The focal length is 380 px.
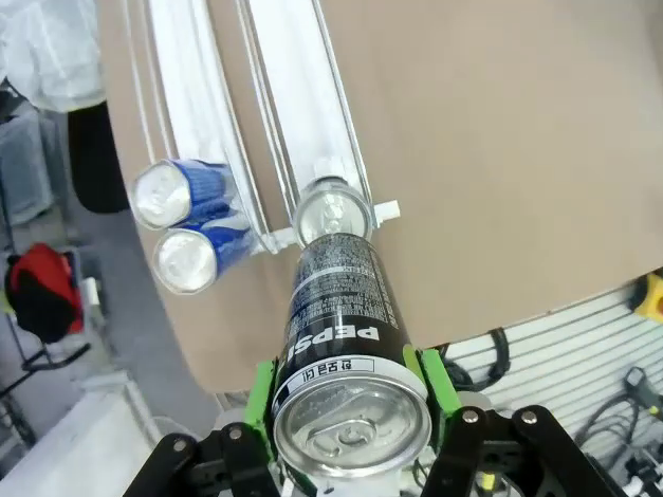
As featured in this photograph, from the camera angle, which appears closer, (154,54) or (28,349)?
(154,54)

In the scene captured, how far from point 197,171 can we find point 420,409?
0.249 metres

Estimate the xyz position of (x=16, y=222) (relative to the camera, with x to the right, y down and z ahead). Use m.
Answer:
(-1.292, -0.126, 1.189)

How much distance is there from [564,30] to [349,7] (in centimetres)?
26.4

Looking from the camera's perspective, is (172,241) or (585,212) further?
(585,212)

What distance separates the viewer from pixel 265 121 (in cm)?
38.5

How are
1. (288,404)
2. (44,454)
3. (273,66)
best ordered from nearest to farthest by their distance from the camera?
(288,404)
(273,66)
(44,454)

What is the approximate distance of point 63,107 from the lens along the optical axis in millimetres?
702

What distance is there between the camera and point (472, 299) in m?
0.424

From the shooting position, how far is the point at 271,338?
436 mm

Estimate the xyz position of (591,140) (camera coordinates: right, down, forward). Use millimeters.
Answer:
(317, -138, 382)

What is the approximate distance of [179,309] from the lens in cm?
43.1

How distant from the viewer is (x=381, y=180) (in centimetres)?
39.8

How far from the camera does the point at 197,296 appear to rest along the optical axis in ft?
1.402

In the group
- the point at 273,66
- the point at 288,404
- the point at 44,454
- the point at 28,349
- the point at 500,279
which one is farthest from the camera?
the point at 28,349

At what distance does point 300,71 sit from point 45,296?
132.7 cm

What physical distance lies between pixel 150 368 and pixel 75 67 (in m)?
1.239

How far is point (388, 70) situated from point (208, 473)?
0.391m

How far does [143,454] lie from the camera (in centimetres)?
140.7

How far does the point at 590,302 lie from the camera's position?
22.15 inches

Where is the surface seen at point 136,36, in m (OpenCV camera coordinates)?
(-0.231, -0.254, 0.366)

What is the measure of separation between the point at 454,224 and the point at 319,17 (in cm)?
27.1

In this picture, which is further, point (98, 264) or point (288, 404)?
point (98, 264)
